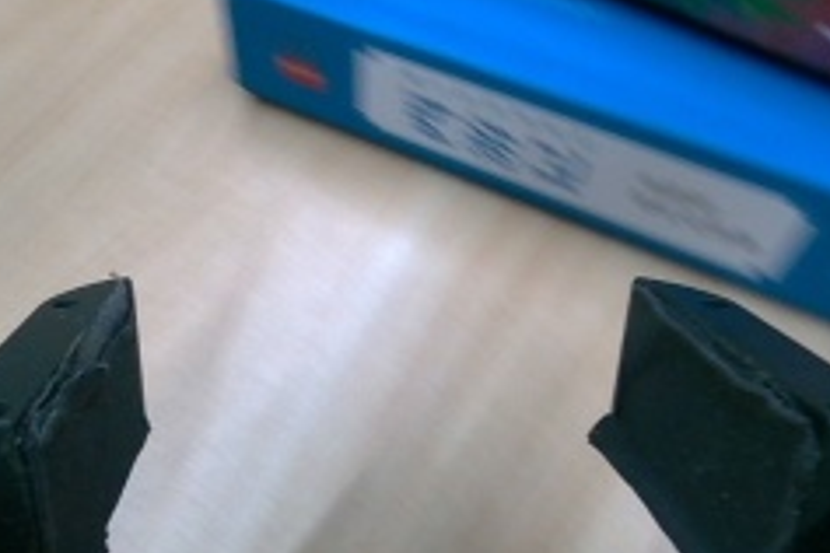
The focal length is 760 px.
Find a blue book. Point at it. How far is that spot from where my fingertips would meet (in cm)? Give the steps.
Where the fingertips would meet: pixel (398, 393), depth ≈ 11.2 cm
Blue book: pixel (415, 36), depth ≈ 14.2 cm
Forward = object depth - fingertip depth = 14.2 - 11.2 = 3.0 cm
Right of the fingertips ≈ 0.6 cm
Down from the fingertips ≈ -6.5 cm
Distance = √(forward² + right² + down²) = √(3.0² + 0.6² + (-6.5)²) = 7.2 cm
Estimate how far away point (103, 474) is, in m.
0.085
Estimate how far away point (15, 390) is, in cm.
7.3
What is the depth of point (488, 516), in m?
0.128
